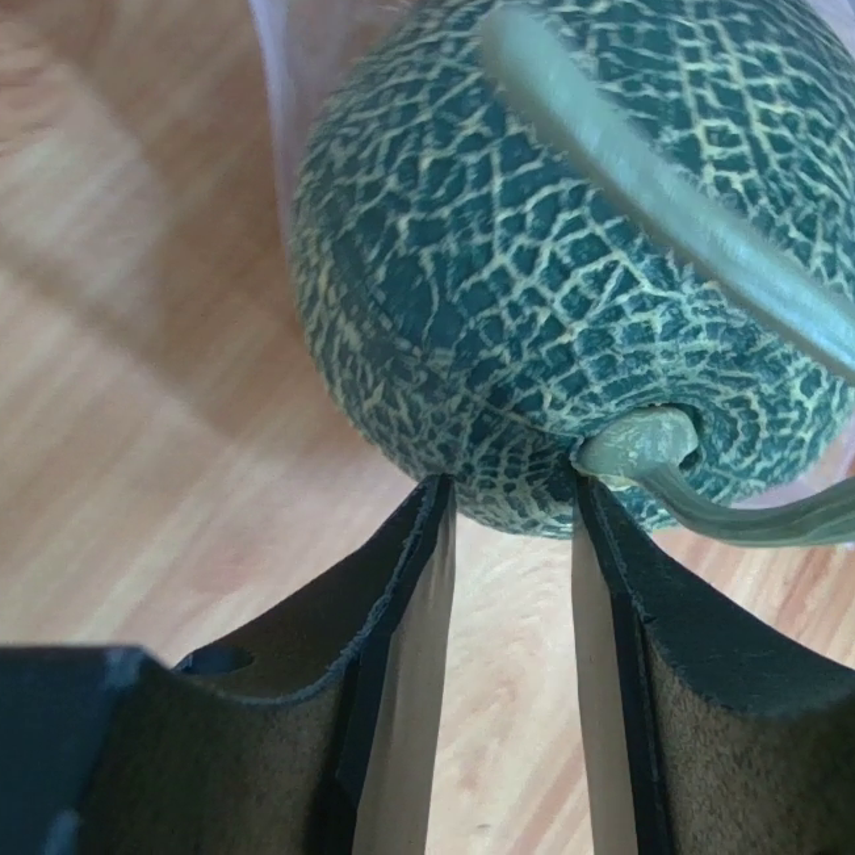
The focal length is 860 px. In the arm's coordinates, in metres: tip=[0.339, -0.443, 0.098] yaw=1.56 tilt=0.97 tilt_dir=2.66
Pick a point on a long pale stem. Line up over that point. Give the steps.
Long pale stem: pixel (850, 361)
Where the gripper would land: (513, 498)
Offset right in the picture: about 0.003 m
Offset up in the picture: about 0.024 m
Picture right, in the arm's axes = (cos(yaw), sin(yaw)) = (cos(1.56), sin(1.56)) = (0.011, 1.000)
Picture up, in the arm's axes = (-sin(yaw), cos(yaw)) = (-1.000, 0.011)
Move = offset right * picture right + offset up * picture up = 0.003 * (0.011, 1.000) + 0.024 * (-1.000, 0.011) = (-0.024, 0.003) m
Target = tip + move = (0.339, -0.443) + (-0.024, 0.003) = (0.315, -0.440) m
Distance to move = sqrt((-0.024)^2 + 0.003^2) = 0.024 m
Already lined up (within 0.02 m)? 0.024 >= 0.02, so no
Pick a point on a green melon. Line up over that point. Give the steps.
Green melon: pixel (592, 226)
Where the gripper would land: (513, 498)
Offset right in the picture: about -0.002 m
Offset up in the picture: about 0.044 m
Picture right, in the arm's axes = (cos(yaw), sin(yaw)) = (cos(1.56), sin(1.56)) = (0.011, 1.000)
Picture up, in the arm's axes = (-sin(yaw), cos(yaw)) = (-1.000, 0.011)
Move = offset right * picture right + offset up * picture up = -0.002 * (0.011, 1.000) + 0.044 * (-1.000, 0.011) = (-0.044, -0.002) m
Target = tip + move = (0.339, -0.443) + (-0.044, -0.002) = (0.295, -0.445) m
Distance to move = sqrt((-0.044)^2 + (-0.002)^2) = 0.044 m
Already lined up (within 0.02 m)? 0.044 >= 0.02, so no
